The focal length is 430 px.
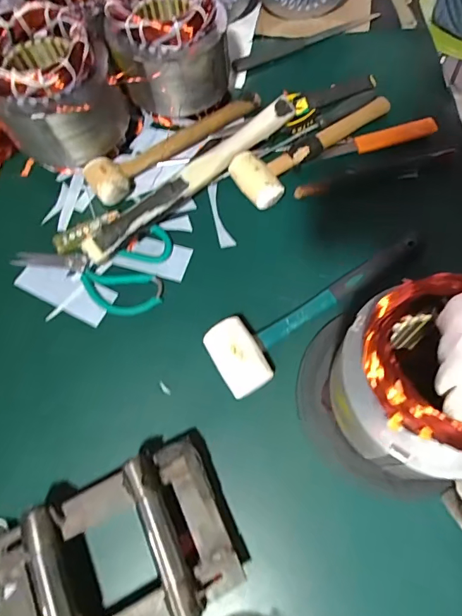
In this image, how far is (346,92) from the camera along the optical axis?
23.29 inches

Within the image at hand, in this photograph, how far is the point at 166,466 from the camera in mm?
448

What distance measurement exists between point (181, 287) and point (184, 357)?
0.279 ft

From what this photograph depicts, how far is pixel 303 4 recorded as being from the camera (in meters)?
0.651

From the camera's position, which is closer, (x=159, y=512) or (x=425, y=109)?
(x=159, y=512)

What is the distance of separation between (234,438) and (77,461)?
0.161 m

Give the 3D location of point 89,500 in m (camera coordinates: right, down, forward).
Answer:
(-0.128, 0.175, 0.443)

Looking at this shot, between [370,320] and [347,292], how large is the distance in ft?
0.463

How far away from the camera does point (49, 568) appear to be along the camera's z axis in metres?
0.413

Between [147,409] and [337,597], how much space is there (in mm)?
257

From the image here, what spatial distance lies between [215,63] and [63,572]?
56.5 centimetres

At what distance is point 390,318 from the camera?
12.73 inches

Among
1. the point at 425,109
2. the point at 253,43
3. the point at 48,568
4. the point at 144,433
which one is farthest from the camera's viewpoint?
the point at 253,43

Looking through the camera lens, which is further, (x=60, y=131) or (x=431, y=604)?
(x=60, y=131)

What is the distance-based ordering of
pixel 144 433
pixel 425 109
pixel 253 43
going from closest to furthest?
pixel 144 433 → pixel 425 109 → pixel 253 43

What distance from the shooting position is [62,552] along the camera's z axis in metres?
0.430

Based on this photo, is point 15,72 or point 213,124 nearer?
point 15,72

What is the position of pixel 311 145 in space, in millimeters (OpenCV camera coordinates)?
(111, -224, 558)

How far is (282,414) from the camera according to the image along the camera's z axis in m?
0.493

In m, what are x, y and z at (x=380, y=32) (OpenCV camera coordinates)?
(0.248, -0.459, 0.643)

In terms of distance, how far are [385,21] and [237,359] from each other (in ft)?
2.048

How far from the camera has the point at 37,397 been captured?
50.9cm

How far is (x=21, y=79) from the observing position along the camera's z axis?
1.449ft
